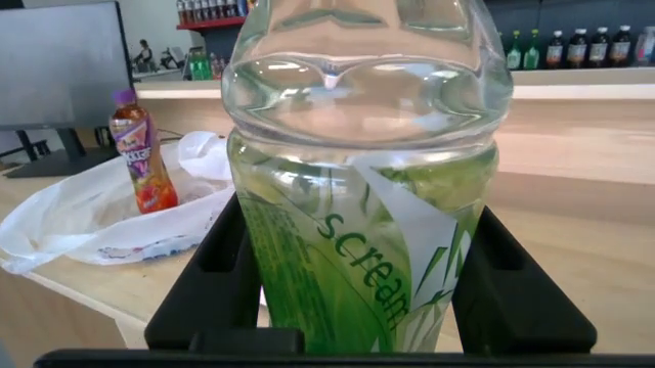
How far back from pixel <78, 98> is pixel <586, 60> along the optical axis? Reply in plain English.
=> Compared with pixel <78, 98>, pixel <586, 60> is farther from the lens by 738 mm.
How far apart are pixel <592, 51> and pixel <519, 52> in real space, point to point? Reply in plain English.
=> The Euclidean distance from pixel <592, 51> to pixel <519, 52> measures 298 mm.
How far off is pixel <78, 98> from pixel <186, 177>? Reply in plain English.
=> In the real scene, pixel <186, 177> and pixel <78, 98> are separated by 460 mm, point to point.
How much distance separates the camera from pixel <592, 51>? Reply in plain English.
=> Pixel <592, 51> has a depth from the camera of 1545 mm.
